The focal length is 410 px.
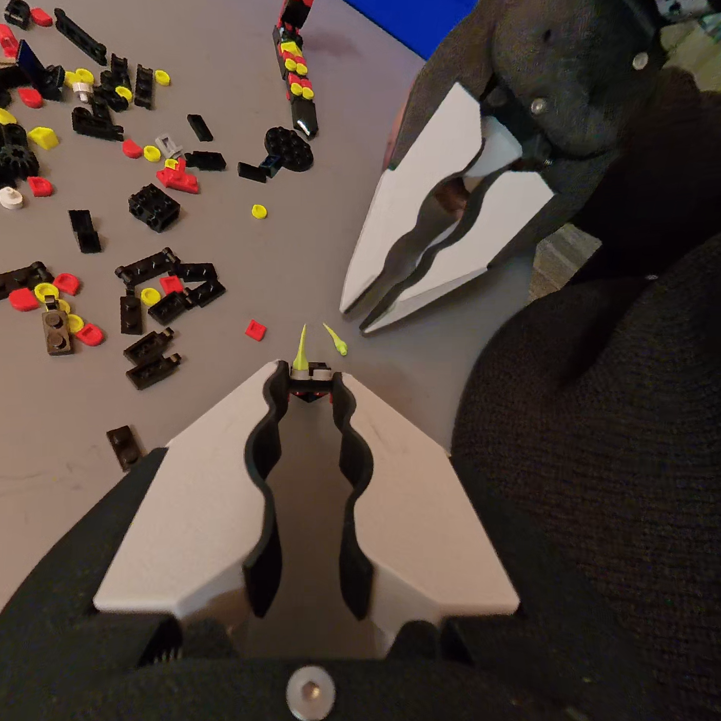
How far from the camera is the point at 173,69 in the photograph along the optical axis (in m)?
0.256

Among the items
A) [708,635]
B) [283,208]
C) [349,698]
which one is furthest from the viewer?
[283,208]

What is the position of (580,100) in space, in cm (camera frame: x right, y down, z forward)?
(8.8, -10.4, 19.5)

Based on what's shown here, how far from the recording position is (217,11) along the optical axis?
1.005 feet

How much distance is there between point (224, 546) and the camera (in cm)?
6.7

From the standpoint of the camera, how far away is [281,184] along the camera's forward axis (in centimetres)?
25.9

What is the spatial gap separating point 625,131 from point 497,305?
13.7 centimetres

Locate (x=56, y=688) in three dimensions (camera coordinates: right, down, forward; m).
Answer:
(-0.039, 0.043, 0.045)

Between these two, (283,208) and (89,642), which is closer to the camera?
(89,642)

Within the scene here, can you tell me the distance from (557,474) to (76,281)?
0.226m

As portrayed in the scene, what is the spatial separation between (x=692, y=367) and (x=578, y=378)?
4.7 cm

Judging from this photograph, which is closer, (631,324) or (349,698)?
(349,698)

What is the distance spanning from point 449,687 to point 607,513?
17.3cm

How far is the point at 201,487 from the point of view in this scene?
0.259ft

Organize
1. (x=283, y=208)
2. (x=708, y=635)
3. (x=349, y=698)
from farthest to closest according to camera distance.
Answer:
1. (x=283, y=208)
2. (x=708, y=635)
3. (x=349, y=698)

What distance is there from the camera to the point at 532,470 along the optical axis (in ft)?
0.660

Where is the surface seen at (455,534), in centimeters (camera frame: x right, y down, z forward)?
(1.7, 3.2, 7.4)

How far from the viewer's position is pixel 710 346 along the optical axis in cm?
22.0

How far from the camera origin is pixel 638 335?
0.826ft

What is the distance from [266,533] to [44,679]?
3.6 centimetres

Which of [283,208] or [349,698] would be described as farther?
[283,208]

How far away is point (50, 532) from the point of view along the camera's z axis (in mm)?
119

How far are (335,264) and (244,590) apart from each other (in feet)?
0.690
